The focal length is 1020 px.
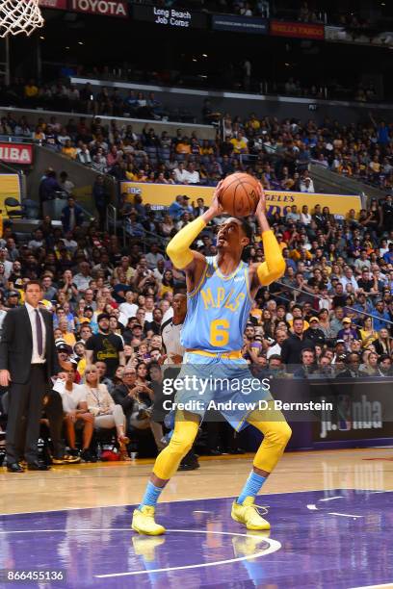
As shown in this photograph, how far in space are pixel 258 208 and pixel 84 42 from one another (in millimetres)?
30161

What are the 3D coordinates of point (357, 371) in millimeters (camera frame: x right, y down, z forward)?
(2385, 1132, 15016)

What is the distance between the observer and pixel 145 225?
2239 centimetres

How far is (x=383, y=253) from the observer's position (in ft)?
81.9

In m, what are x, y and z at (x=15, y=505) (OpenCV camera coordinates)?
(-1.51, 1.76, 8.48)

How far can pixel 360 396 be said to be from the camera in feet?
49.1

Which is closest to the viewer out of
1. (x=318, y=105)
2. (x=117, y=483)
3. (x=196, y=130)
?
(x=117, y=483)

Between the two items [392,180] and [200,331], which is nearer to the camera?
[200,331]

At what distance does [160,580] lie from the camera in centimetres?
536

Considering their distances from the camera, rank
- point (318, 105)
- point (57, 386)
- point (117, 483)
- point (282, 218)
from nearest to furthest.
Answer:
point (117, 483) → point (57, 386) → point (282, 218) → point (318, 105)

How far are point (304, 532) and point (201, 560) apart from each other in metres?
1.27

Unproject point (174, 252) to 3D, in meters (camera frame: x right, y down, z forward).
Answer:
(-0.15, -0.28, 6.88)

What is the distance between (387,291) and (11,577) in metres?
17.8

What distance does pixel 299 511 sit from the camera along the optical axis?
807 centimetres

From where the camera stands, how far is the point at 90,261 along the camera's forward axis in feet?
65.3

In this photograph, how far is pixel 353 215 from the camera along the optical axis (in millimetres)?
27578

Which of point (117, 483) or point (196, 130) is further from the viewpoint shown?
point (196, 130)

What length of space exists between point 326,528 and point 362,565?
1.39 metres

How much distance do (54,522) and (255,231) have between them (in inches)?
673

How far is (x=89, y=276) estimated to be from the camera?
61.2ft

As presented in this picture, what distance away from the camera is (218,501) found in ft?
28.4

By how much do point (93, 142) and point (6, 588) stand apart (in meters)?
21.2

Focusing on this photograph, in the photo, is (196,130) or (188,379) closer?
(188,379)
